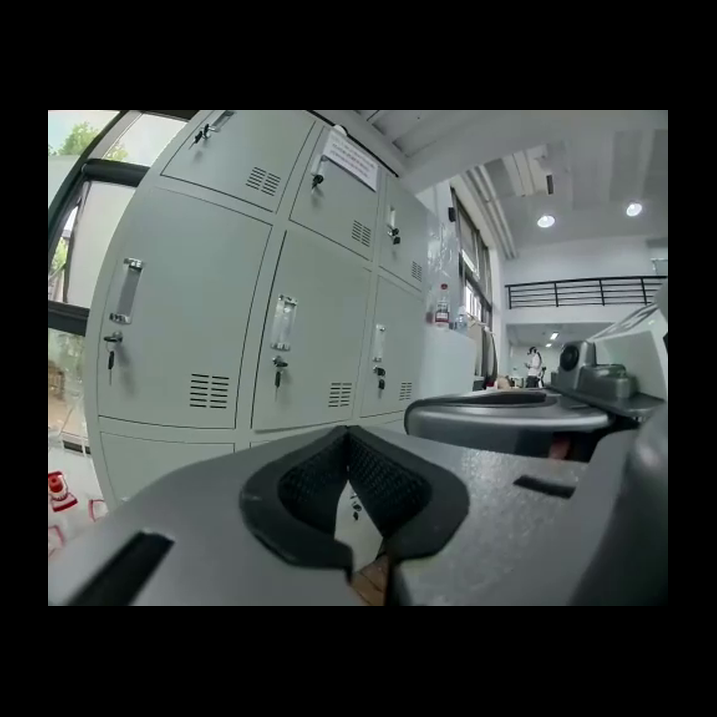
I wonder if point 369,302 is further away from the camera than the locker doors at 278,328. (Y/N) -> Y
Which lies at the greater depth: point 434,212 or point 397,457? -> Point 434,212
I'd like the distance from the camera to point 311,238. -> Approx. 369 millimetres
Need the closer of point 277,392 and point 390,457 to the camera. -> Point 390,457
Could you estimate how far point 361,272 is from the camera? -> Approx. 475 millimetres
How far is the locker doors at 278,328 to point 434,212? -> Approx. 2266 millimetres
